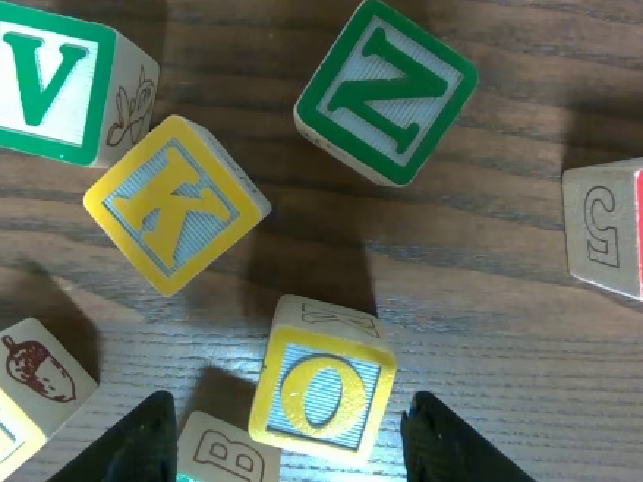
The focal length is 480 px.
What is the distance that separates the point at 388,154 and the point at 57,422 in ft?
0.34

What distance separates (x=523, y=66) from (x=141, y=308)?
0.413 feet

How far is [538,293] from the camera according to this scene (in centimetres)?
14.0

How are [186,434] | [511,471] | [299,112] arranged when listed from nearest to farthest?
[511,471]
[299,112]
[186,434]

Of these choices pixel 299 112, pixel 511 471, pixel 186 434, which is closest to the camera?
pixel 511 471

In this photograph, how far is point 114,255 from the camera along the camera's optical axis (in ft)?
0.44

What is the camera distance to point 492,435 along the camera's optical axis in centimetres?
14.5

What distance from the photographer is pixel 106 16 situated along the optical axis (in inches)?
4.96

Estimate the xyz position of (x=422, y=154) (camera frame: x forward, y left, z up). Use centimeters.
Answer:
(10.3, -2.1, 1.8)

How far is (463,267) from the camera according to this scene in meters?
0.14

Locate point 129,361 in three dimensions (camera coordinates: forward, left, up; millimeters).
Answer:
(138, 58, -36)

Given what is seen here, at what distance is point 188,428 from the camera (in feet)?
0.43

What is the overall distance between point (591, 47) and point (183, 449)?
151 millimetres

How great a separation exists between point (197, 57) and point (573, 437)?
0.15 metres

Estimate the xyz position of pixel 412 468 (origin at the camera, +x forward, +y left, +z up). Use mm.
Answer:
(91, -17, -43)

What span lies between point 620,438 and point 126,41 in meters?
0.17

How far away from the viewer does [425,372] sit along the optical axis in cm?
14.2

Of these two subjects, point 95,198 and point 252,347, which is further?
point 252,347

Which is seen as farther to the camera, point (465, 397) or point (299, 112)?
point (465, 397)

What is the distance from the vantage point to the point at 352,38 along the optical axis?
0.10 m

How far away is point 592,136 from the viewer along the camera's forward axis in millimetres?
135

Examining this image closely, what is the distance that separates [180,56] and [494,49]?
0.08 m

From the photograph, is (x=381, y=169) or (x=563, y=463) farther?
(x=563, y=463)
